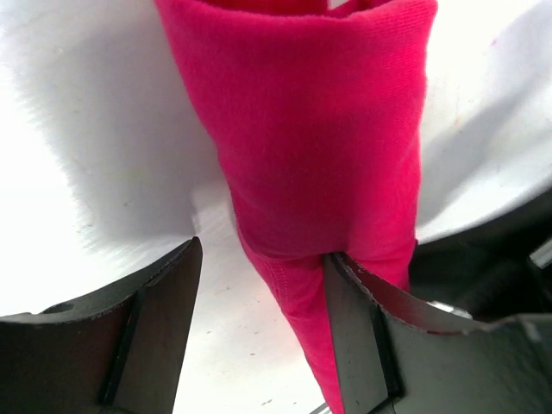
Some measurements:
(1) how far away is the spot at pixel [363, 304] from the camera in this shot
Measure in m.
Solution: Approximately 0.084 meters.
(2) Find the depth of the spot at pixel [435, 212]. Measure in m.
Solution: Approximately 0.238 meters.
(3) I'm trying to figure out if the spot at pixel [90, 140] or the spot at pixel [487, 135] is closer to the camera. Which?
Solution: The spot at pixel [90, 140].
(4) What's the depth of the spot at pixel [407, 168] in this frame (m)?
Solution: Approximately 0.136 meters.
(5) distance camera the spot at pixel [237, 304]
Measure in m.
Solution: Approximately 0.200 meters.
